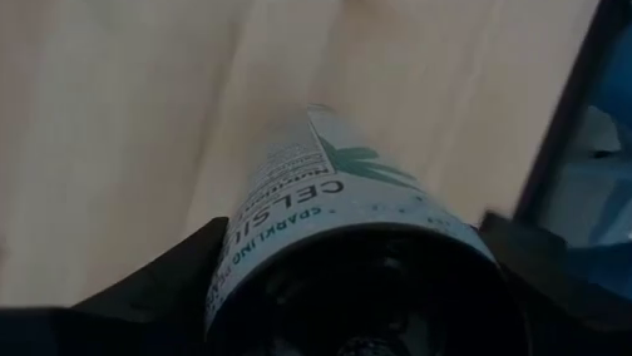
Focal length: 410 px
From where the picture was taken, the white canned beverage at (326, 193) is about 7.7 cm away.
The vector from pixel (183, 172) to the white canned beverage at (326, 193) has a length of 17.7 cm.
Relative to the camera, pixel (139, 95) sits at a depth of 22.2 cm.
